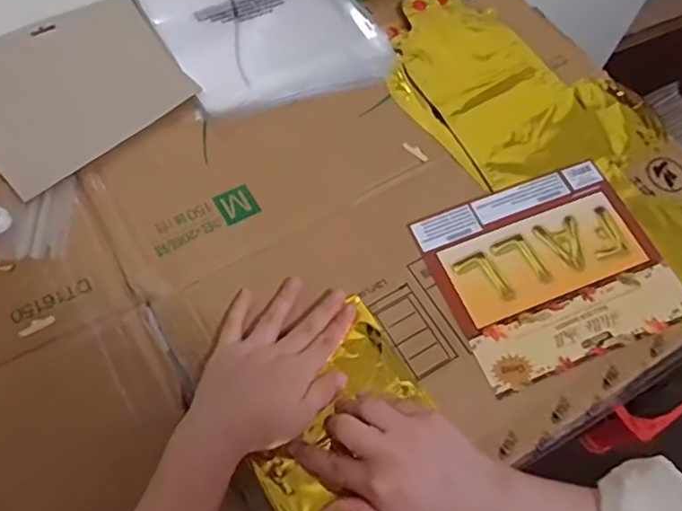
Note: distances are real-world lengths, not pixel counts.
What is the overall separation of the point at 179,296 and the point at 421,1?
423 millimetres

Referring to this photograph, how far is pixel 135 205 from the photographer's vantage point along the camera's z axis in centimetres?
53.0

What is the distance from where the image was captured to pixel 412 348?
1.640 feet

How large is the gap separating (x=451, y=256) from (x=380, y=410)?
6.59 inches

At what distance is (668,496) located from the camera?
1.303 ft

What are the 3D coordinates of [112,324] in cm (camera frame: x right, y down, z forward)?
(-18.3, 5.5, 47.9)

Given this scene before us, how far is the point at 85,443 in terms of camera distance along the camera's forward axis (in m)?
0.435

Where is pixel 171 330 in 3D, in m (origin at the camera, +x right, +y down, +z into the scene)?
(-0.136, 0.060, 0.483)

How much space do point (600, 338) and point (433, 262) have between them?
0.484 feet

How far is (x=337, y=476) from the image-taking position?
16.75 inches

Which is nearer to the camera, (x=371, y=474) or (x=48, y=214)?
(x=371, y=474)

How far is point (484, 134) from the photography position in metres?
0.594

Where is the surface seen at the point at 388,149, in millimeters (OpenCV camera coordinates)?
(45, -102, 583)

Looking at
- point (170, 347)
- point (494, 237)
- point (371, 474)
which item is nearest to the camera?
point (371, 474)

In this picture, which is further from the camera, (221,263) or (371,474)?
(221,263)

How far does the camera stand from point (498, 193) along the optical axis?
566mm

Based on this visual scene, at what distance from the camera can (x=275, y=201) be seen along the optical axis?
1.792 ft

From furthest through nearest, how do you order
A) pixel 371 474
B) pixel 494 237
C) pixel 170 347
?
pixel 494 237 → pixel 170 347 → pixel 371 474

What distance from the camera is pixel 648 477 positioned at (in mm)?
412

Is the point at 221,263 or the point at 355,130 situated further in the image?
the point at 355,130

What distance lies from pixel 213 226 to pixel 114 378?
151 mm

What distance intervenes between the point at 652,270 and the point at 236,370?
368 millimetres

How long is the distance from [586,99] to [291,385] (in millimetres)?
429
